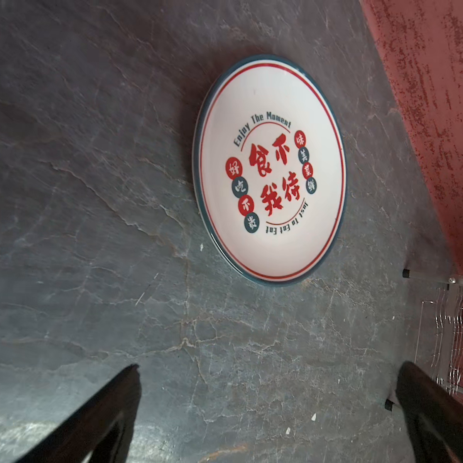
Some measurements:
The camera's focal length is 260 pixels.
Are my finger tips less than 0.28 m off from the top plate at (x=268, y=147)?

yes

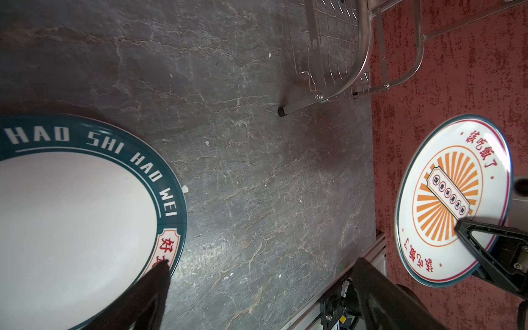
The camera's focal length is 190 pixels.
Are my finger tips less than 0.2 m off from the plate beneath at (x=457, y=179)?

no

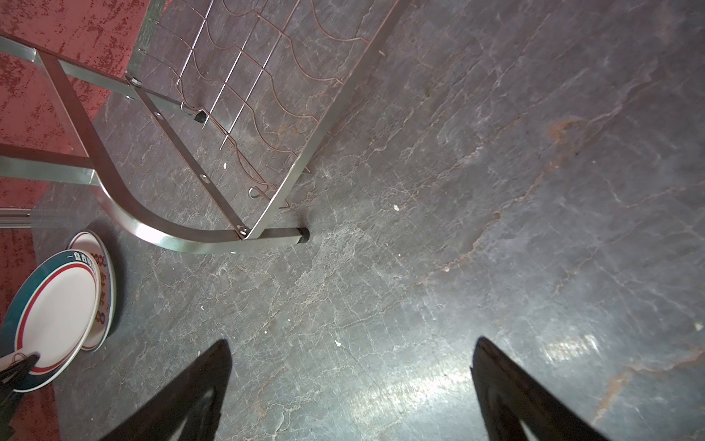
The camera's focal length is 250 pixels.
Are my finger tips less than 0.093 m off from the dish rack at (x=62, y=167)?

no

